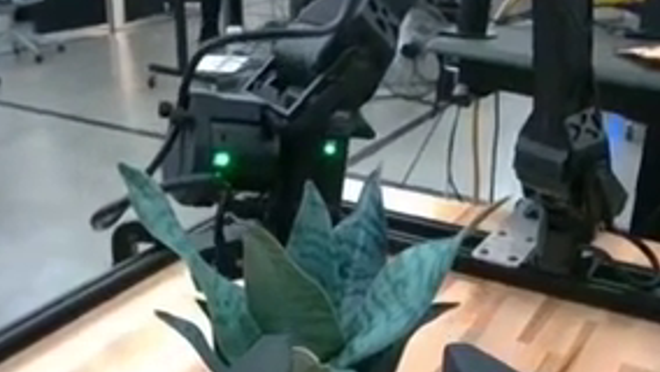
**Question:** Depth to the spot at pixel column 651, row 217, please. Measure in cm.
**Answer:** The depth is 101.3 centimeters.

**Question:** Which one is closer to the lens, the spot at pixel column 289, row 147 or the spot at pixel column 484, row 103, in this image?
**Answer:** It's the spot at pixel column 289, row 147.

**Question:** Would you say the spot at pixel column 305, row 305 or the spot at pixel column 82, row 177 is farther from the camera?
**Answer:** The spot at pixel column 82, row 177 is further.

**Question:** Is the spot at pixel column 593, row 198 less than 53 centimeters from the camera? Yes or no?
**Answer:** no

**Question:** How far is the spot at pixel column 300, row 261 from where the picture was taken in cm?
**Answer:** 39.1 centimeters, roughly.

